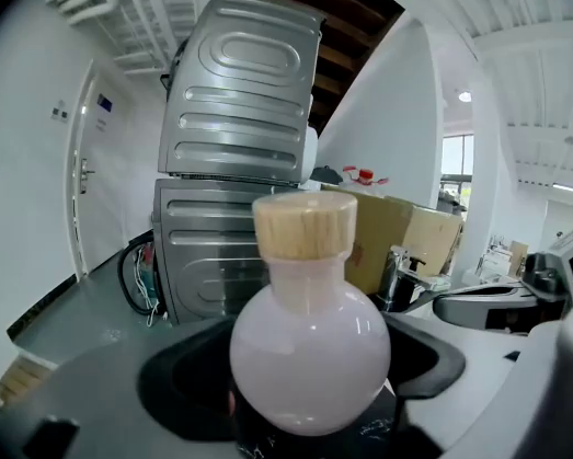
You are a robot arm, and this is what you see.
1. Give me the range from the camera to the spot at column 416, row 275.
Around 13.3 inches.
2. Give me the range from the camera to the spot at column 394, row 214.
Around 17.7 inches.
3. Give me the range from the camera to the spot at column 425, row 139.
Around 29.2 inches.
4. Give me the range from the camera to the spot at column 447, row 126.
Around 125.2 inches.
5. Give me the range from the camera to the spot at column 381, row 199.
Around 19.4 inches.
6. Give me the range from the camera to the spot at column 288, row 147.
Around 20.8 inches.
